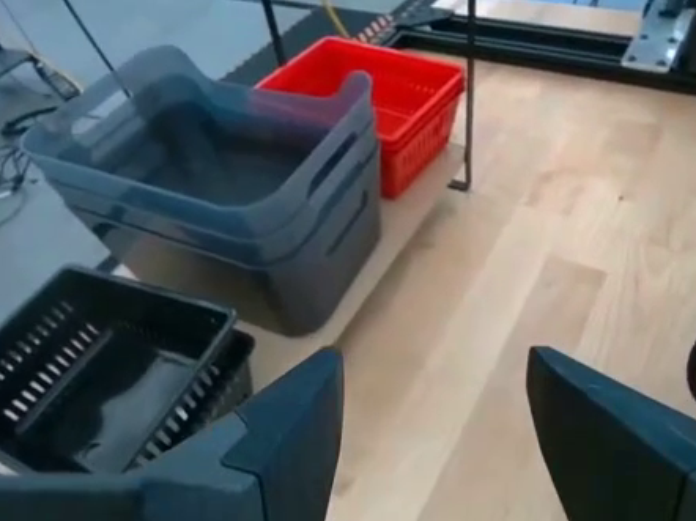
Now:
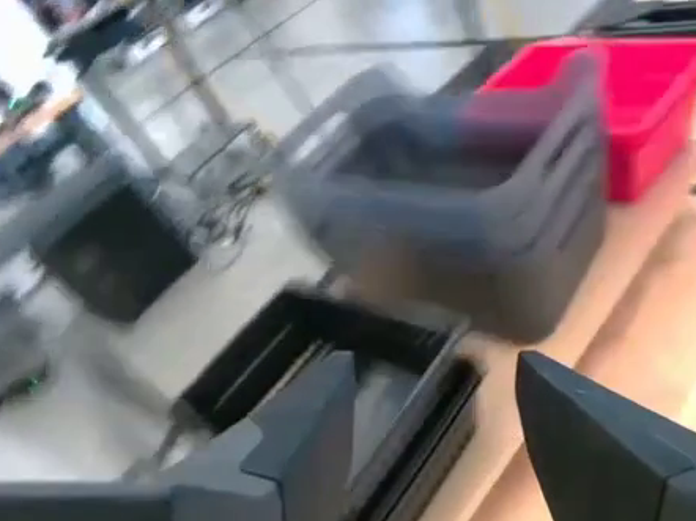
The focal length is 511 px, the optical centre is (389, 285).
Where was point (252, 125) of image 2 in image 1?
[34, 58]
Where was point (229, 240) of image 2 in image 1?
[5, 191]
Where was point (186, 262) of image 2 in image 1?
out of view
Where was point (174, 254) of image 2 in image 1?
out of view
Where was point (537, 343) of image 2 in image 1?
[310, 322]
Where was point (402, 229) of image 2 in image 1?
[178, 221]
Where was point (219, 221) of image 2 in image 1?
out of view
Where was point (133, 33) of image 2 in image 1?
out of view
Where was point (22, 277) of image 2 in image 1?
out of view
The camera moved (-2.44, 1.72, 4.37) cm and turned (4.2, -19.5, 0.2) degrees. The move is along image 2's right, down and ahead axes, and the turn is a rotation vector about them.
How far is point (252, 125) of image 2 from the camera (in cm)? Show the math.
In image 1: (34, 58)
Lens distortion: small
With the camera's turn undone = (34, 58) rotated by (-4.2, 19.5, -0.2) degrees = (254, 132)
Parallax in y = 132 - 125 = 7 px, too small to triangulate
Estimated depth ≈ 349.8 cm
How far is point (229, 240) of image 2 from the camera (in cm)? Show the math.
In image 1: (5, 191)
Lens distortion: small
With the camera's turn undone = (5, 191) rotated by (-4.2, 19.5, -0.2) degrees = (231, 242)
Parallax in x = 231 - 229 = 2 px, too small to triangulate
Estimated depth ≈ 265.4 cm
